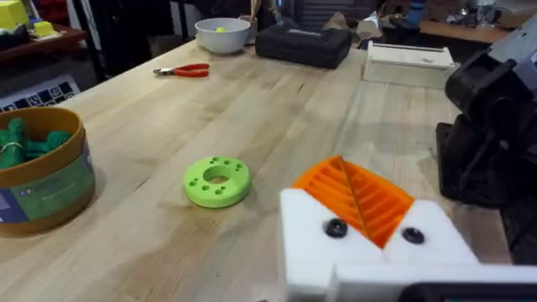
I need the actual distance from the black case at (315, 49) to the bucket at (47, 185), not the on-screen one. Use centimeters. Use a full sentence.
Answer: The segment joining the black case at (315, 49) and the bucket at (47, 185) has a length of 63.7 cm.
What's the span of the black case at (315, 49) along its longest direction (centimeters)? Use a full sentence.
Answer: Physically, the black case at (315, 49) is about 24.6 cm in length.
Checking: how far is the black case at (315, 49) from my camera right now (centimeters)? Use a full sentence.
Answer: The camera depth at the black case at (315, 49) is 76.1 cm.
